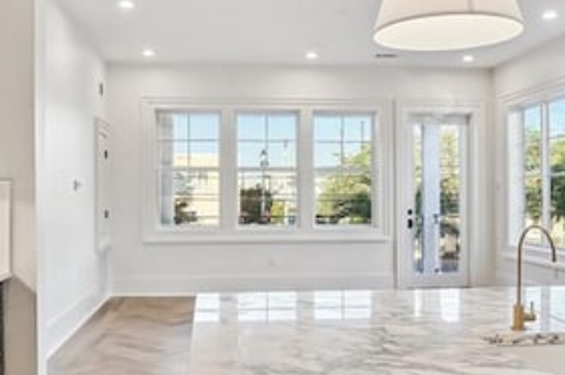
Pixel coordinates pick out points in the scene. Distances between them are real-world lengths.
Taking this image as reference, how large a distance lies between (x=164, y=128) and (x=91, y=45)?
1.56 meters

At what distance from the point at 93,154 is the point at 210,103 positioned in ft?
5.89

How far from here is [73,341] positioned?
5272 millimetres

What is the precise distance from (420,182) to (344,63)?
184 cm

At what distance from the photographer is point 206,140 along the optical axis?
7799 mm

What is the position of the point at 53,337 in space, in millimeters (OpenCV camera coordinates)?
(-1835, 1203, 4933)

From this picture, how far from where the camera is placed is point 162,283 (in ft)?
24.8

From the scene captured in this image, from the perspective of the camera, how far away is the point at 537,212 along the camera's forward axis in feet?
23.9

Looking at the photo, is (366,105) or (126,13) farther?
(366,105)

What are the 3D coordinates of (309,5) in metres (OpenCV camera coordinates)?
(0.23, -1.57, 5.39)

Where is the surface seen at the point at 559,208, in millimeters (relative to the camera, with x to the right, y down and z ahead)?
(2976, 229, 6754)

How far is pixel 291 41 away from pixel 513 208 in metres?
3.52

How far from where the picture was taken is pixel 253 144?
787cm

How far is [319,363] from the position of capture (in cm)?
140

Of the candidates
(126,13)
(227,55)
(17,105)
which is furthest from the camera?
(227,55)

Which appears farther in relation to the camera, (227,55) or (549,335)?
(227,55)

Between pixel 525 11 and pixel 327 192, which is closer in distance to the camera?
pixel 525 11

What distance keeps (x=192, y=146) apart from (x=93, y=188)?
5.57 ft

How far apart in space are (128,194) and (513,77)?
16.0 ft

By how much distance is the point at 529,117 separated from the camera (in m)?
7.48

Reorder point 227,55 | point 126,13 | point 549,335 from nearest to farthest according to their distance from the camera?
point 549,335 → point 126,13 → point 227,55

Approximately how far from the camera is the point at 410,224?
804cm

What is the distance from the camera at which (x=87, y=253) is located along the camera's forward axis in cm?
617
